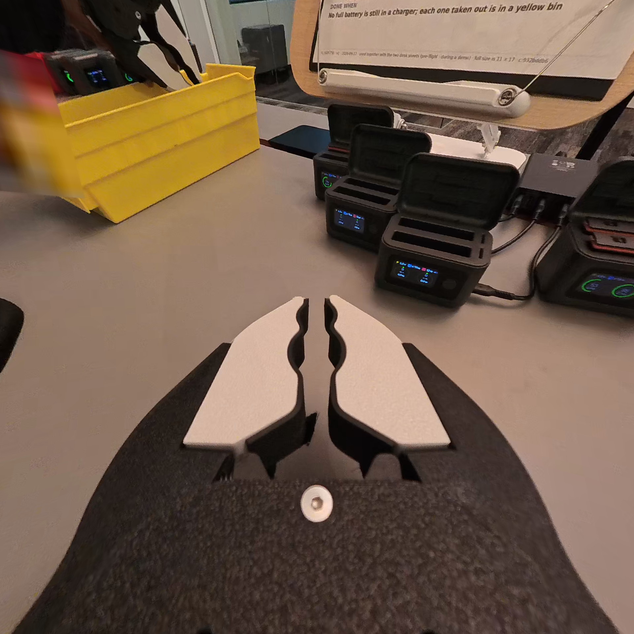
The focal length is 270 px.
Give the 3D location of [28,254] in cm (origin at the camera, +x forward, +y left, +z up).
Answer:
(30.6, 33.1, 7.2)

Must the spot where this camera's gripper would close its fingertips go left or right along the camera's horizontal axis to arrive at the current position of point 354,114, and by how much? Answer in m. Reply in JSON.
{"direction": "right", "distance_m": 0.040}

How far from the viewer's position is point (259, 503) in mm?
49

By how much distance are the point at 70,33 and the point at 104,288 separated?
28.64 inches

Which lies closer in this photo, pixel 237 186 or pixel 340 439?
pixel 340 439

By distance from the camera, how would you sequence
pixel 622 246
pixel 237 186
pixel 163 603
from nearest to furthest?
pixel 163 603, pixel 622 246, pixel 237 186

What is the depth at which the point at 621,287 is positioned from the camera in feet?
0.604

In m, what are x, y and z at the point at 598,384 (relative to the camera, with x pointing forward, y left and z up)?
(0.174, -0.184, -0.044)

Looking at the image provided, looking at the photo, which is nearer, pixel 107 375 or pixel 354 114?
pixel 107 375

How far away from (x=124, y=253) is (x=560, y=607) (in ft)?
1.226

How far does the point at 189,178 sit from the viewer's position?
379 millimetres

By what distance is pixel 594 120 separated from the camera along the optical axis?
2260 millimetres

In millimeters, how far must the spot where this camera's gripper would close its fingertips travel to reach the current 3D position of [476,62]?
263

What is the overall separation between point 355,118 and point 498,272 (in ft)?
0.719

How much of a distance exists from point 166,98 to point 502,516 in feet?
1.450

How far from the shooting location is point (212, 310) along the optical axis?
0.770 ft

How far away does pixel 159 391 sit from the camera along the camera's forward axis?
190 mm

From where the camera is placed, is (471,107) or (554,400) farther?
(471,107)

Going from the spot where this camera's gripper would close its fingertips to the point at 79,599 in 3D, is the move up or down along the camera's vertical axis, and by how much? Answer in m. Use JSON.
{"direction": "down", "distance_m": 0.050}

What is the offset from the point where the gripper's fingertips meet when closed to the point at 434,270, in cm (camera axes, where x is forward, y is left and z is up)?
(5.2, -8.6, 2.5)

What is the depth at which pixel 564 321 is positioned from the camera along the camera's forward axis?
0.205 meters

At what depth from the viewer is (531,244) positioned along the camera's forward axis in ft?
0.857

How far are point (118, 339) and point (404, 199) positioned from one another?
265 mm

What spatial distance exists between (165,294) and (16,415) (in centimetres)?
13.0

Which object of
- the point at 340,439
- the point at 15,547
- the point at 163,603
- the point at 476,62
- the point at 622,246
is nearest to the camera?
the point at 163,603

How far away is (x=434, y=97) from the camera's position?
0.242 m

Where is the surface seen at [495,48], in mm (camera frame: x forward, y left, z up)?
(220, -148, 221)
